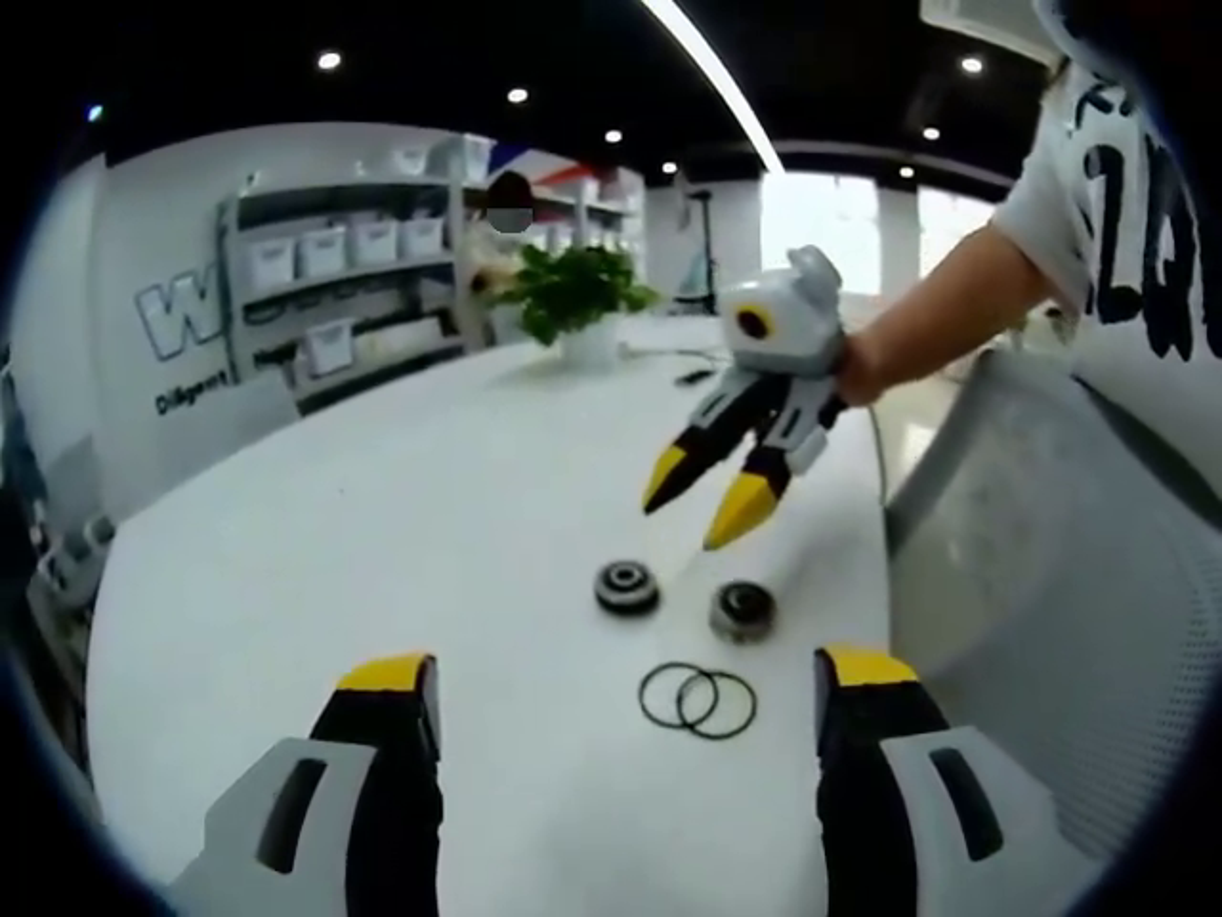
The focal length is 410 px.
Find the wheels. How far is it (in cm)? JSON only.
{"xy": [627, 587], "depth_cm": 25.5}
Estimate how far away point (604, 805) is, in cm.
14.1
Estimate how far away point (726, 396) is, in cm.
28.3
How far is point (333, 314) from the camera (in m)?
2.031
